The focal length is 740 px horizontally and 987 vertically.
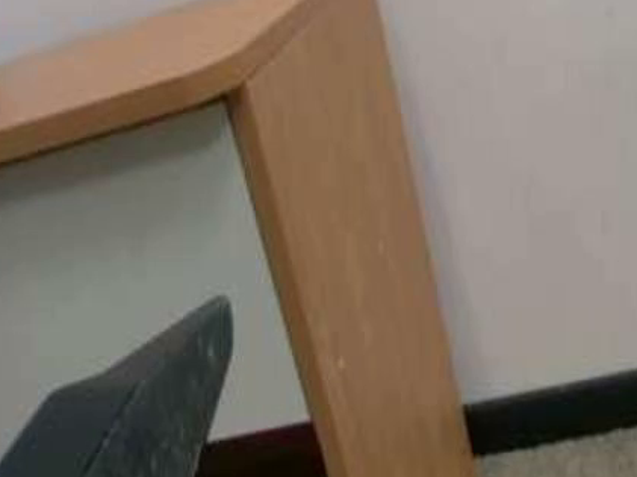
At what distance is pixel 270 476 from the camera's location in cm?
81.7

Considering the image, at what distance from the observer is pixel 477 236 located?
756 mm

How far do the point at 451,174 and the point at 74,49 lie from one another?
1.166 ft

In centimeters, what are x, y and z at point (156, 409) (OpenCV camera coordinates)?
(-2.1, 1.7, 10.6)

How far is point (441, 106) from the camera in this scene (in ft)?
2.372

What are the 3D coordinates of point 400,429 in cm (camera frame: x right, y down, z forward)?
(6.2, 10.7, 55.5)

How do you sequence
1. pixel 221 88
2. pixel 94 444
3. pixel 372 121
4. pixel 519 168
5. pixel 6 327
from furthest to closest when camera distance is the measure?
pixel 519 168 > pixel 372 121 > pixel 6 327 > pixel 221 88 > pixel 94 444

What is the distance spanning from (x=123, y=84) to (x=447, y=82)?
0.380 metres

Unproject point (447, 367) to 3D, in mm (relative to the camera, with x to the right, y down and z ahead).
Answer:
(131, 98, 745)

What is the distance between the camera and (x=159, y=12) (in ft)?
2.508

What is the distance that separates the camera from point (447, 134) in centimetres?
73.0

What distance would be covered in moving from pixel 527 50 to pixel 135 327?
0.417 metres

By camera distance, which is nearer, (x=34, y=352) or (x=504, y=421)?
(x=34, y=352)

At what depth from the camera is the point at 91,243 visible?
438mm

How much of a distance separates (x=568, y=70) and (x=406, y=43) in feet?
0.515

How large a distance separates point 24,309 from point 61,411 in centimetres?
38.6

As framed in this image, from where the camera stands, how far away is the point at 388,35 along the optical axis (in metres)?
0.714

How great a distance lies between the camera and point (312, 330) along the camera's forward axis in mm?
424

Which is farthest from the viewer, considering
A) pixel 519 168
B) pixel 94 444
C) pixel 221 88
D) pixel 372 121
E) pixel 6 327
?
pixel 519 168

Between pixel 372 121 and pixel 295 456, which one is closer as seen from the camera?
pixel 372 121

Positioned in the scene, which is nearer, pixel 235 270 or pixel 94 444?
pixel 94 444

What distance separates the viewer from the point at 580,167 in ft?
2.317

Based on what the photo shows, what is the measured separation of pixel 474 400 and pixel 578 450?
123 mm
